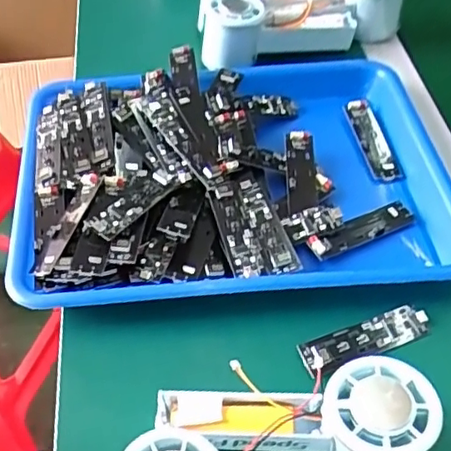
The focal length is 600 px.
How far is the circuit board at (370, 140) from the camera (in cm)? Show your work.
Edge pixels: (353, 100), (390, 181)
Real span ≈ 7.8 cm
Span in pixels = sqrt((390 - 353)^2 + (181 - 100)^2) = 89 px
Depth = focal length * real span / span in pixels = 600 * 7.8 / 89 = 52.6 cm
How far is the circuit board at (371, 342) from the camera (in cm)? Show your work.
Edge pixels: (302, 364), (427, 316)
Real span ≈ 9.0 cm
Span in pixels = sqrt((427 - 302)^2 + (364 - 316)^2) = 134 px
Depth = focal length * real span / span in pixels = 600 * 9.0 / 134 = 40.3 cm
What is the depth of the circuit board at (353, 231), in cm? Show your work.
Edge pixels: (311, 251), (409, 210)
Real span ≈ 8.1 cm
Span in pixels = sqrt((409 - 311)^2 + (251 - 210)^2) = 106 px
Depth = focal length * real span / span in pixels = 600 * 8.1 / 106 = 45.8 cm
